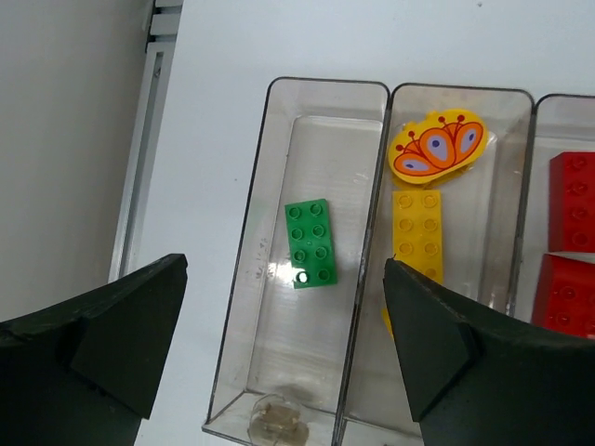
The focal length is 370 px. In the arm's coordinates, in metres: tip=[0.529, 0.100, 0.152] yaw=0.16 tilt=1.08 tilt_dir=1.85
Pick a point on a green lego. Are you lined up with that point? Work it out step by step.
Green lego: at (309, 222)
Going straight down, the gripper lands at: (326, 278)
Error right in the picture ≈ -0.013 m
Error up in the picture ≈ 0.042 m
Picture right, in the arm's axes = (cos(yaw), sin(yaw)) = (cos(0.16), sin(0.16)) = (0.987, 0.159)
Picture up, in the arm's axes = (-sin(yaw), cos(yaw)) = (-0.159, 0.987)
Move = error right × picture right + error up × picture up = -0.013 × (0.987, 0.159) + 0.042 × (-0.159, 0.987) = (-0.020, 0.039) m
Goal = tip + move = (0.529, 0.100) + (-0.020, 0.039) = (0.509, 0.139) m
Distance to move = √((-0.020)² + 0.039²) = 0.044 m
Lined up (within 0.02 m)? 0.044 ≥ 0.02, so no
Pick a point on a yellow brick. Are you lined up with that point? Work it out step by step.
Yellow brick: at (416, 208)
Going straight down, the gripper lands at: (326, 278)
Error right in the picture ≈ 0.063 m
Error up in the picture ≈ 0.046 m
Picture right, in the arm's axes = (cos(yaw), sin(yaw)) = (cos(0.16), sin(0.16)) = (0.987, 0.159)
Picture up, in the arm's axes = (-sin(yaw), cos(yaw)) = (-0.159, 0.987)
Move = error right × picture right + error up × picture up = 0.063 × (0.987, 0.159) + 0.046 × (-0.159, 0.987) = (0.055, 0.055) m
Goal = tip + move = (0.529, 0.100) + (0.055, 0.055) = (0.584, 0.155) m
Distance to move = √(0.055² + 0.055²) = 0.078 m
Lined up (within 0.02 m)? 0.078 ≥ 0.02, so no
